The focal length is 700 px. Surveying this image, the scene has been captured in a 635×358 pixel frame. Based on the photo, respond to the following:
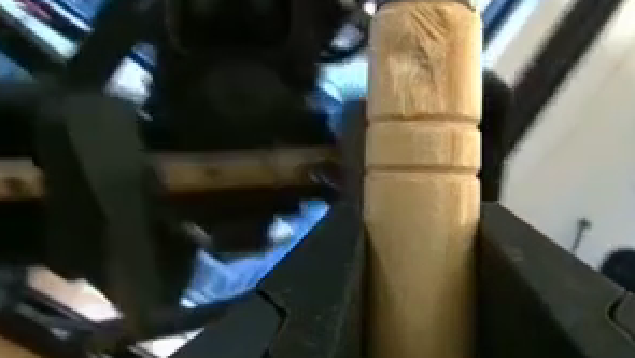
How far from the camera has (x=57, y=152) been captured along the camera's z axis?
0.670ft

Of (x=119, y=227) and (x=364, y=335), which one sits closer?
(x=364, y=335)

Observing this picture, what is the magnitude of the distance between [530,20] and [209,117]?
344.6 centimetres

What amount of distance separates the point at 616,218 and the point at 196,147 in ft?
10.976

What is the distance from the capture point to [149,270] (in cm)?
18.2

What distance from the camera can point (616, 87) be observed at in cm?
325.6

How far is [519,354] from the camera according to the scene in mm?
85

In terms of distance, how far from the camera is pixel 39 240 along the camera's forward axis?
0.232 metres

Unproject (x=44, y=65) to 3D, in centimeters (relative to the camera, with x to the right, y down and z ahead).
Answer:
(-44.7, -18.7, 114.8)

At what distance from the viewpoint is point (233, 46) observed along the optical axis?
0.239m

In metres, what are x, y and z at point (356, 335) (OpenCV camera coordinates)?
(0.005, 0.019, 0.089)

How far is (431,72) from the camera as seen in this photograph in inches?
3.82

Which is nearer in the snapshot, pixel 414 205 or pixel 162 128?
pixel 414 205

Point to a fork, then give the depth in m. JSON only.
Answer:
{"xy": [422, 42], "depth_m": 0.097}

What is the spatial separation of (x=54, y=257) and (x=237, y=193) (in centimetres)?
6.0

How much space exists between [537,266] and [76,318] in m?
0.665

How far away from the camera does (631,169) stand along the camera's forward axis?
322.5 centimetres

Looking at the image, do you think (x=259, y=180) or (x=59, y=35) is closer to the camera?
(x=259, y=180)
